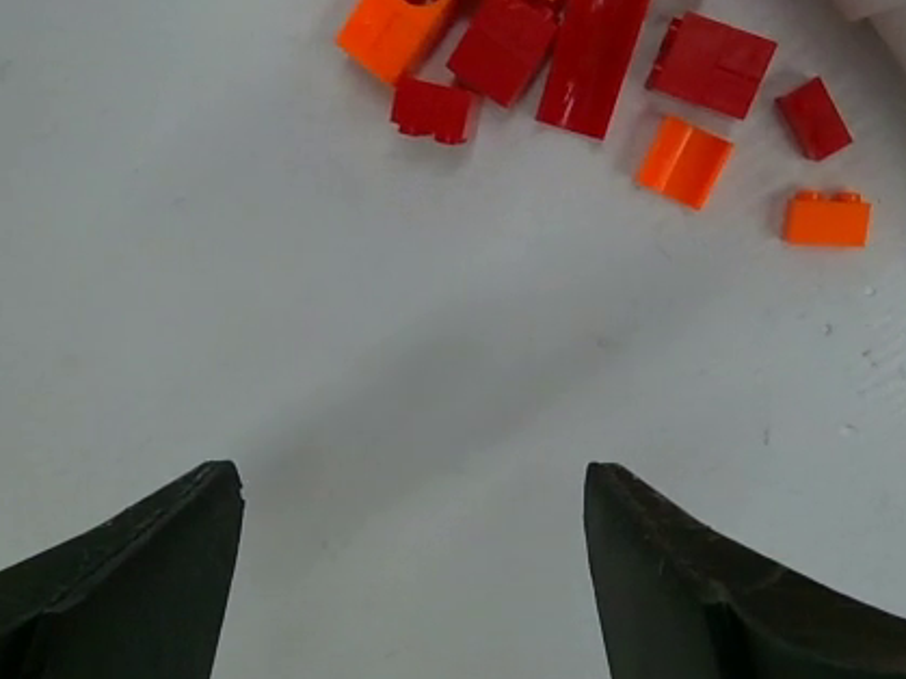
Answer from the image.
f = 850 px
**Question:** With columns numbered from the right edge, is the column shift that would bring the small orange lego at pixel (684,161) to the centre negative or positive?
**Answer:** positive

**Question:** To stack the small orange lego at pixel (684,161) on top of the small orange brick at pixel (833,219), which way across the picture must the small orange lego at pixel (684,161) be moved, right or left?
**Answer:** right

